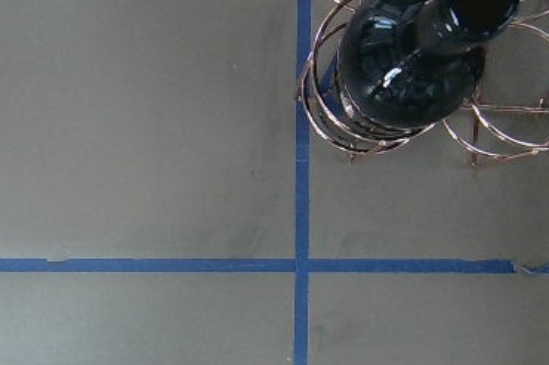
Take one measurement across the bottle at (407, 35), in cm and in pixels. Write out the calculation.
Real size: about 6.7 cm
Edge pixels: (357, 9), (480, 74)
Apparent size = sqrt((480 - 357)^2 + (74 - 9)^2) = 139 px
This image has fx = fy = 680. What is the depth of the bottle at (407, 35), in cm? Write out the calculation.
Distance from the camera = focal length * real size / apparent size = 680 * 6.7 / 139 = 32.8 cm
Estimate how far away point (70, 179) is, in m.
0.507
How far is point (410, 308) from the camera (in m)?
0.503
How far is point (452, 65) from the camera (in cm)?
31.0
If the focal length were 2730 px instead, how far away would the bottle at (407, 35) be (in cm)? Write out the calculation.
Distance from the camera = focal length * real size / apparent size = 2730 * 6.7 / 139 = 131.6 cm
